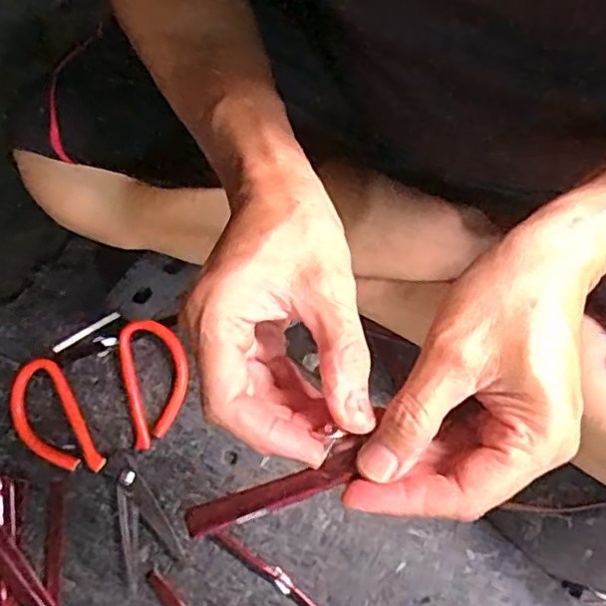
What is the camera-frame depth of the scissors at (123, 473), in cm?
55.5
